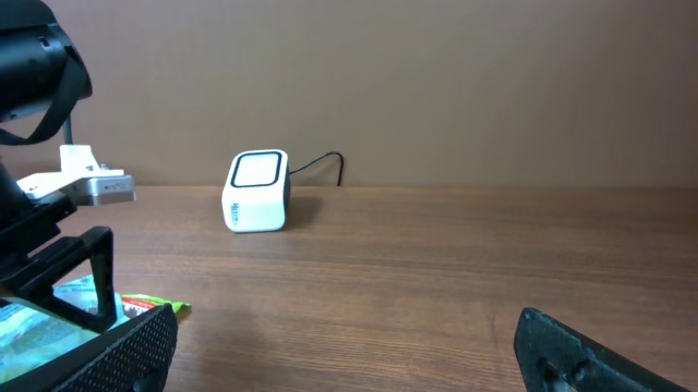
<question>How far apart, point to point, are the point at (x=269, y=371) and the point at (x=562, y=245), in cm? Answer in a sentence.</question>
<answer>The straight-line distance between the point at (x=269, y=371) and the point at (x=562, y=245) is 36.9cm.</answer>
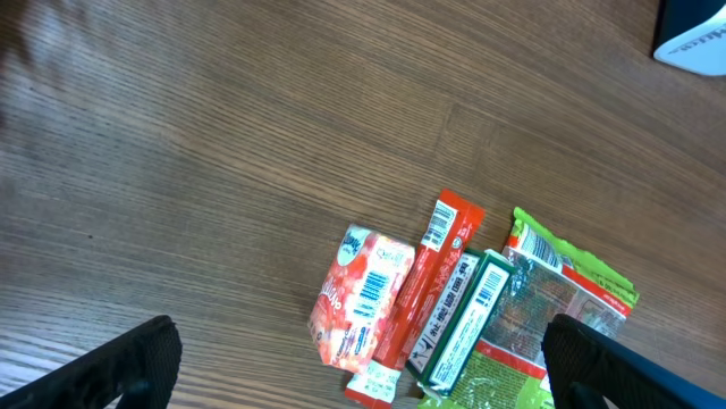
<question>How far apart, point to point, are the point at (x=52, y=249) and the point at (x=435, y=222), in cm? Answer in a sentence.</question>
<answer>The straight-line distance between the point at (x=52, y=249) and the point at (x=435, y=222) is 22.4cm.</answer>
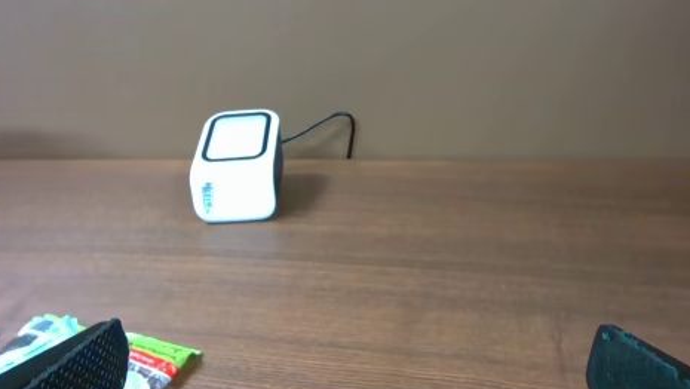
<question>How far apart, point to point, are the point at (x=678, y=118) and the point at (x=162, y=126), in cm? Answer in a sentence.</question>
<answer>The straight-line distance between the point at (x=678, y=118) and the point at (x=162, y=126) is 66.1cm.</answer>
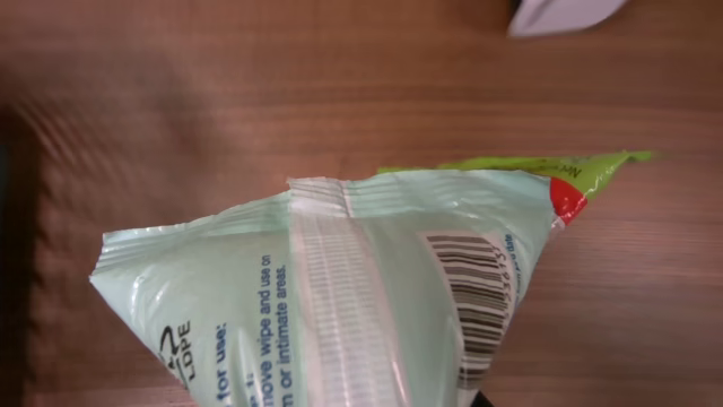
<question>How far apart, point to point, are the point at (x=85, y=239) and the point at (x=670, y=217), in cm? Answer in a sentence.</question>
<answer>The straight-line distance between the point at (x=85, y=239) and the point at (x=670, y=217) is 51.4cm.</answer>
